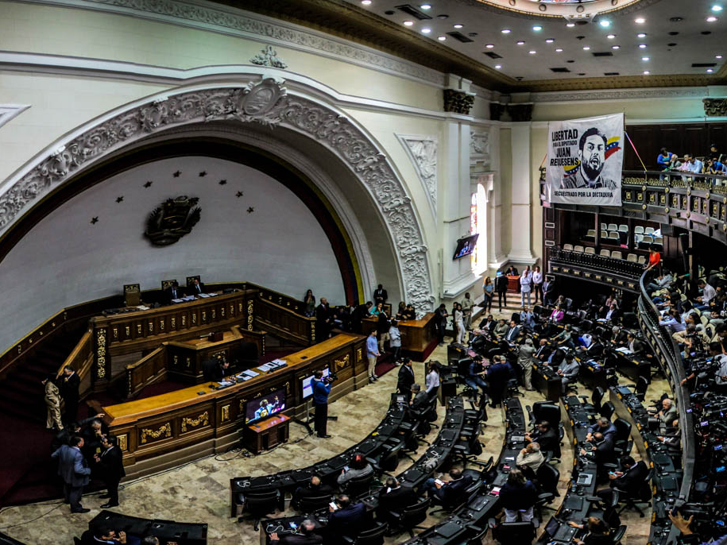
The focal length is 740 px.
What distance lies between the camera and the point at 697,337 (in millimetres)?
13331

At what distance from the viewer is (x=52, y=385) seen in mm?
12352

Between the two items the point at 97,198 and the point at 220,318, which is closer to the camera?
the point at 97,198

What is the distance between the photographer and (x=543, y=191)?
23.9m

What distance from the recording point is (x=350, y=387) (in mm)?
15771

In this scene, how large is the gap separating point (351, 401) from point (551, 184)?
28.9ft

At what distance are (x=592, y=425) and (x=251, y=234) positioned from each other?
10.5 m

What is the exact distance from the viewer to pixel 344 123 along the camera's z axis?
15801 millimetres

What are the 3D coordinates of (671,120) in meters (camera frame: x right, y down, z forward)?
(9.80, -4.84, 23.53)

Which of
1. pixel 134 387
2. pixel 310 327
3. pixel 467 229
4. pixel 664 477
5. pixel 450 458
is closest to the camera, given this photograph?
pixel 664 477

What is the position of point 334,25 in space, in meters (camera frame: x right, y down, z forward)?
(-0.60, -5.02, 14.95)

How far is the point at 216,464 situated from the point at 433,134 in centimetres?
1080

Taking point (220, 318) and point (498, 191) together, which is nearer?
point (220, 318)

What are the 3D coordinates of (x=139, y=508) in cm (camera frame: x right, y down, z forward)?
(-315, 331, 1031)

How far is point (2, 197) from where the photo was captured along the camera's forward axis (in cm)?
1009

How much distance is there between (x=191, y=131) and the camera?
48.7 feet

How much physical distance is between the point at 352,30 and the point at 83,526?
10788 mm

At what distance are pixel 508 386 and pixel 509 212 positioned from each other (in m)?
12.2

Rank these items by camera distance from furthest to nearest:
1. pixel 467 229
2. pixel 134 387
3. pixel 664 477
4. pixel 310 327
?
pixel 467 229 > pixel 310 327 > pixel 134 387 > pixel 664 477

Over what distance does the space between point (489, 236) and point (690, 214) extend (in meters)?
9.38

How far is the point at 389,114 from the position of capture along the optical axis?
1723cm

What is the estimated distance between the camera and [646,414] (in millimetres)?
12056

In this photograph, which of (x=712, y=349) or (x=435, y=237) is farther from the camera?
(x=435, y=237)
